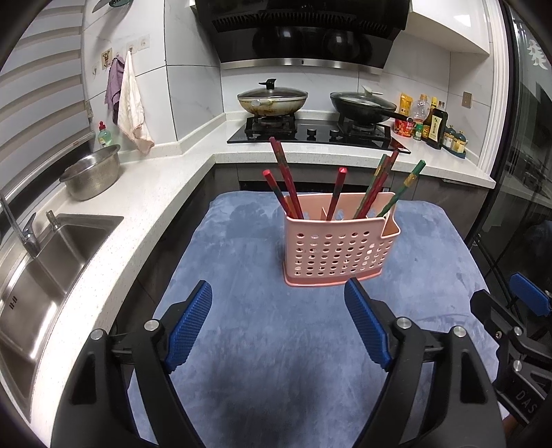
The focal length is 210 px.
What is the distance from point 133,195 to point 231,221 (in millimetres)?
309

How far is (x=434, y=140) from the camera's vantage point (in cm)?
82.8

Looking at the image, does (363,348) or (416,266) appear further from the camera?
(416,266)

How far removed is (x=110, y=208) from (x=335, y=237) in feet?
1.894

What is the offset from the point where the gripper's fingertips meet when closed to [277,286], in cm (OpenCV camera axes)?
(0.1, 7.4, 22.5)

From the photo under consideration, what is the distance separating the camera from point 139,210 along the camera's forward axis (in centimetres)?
44.2

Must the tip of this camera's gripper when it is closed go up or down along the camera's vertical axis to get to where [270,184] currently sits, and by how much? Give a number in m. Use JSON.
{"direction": "up", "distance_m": 0.076}

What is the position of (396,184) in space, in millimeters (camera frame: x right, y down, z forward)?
(470, -155, 725)

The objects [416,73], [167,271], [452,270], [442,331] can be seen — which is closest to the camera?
[442,331]

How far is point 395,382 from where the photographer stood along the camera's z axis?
4.3 cm

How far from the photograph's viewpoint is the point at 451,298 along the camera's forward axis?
29.4 cm

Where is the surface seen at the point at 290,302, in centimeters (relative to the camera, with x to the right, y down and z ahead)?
(2.2, 12.9, 33.2)

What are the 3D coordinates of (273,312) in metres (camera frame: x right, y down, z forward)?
(-0.005, 0.142, 0.318)

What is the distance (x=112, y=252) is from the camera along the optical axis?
32.9 centimetres

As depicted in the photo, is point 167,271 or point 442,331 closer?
point 442,331

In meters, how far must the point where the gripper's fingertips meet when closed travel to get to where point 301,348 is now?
0.205

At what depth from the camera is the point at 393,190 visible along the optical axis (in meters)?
0.746

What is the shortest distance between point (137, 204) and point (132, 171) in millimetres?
290

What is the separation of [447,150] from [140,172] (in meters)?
1.487

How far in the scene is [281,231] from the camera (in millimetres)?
464

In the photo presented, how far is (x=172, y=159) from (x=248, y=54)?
0.695m

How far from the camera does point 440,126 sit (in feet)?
2.502

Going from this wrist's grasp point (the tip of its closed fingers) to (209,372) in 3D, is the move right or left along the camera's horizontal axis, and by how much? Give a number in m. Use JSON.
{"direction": "left", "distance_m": 0.096}

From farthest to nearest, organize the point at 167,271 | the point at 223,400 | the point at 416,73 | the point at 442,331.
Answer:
the point at 416,73 > the point at 167,271 > the point at 442,331 > the point at 223,400

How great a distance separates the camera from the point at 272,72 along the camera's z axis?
969 mm

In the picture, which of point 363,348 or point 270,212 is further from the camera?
point 270,212

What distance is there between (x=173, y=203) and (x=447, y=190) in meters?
1.029
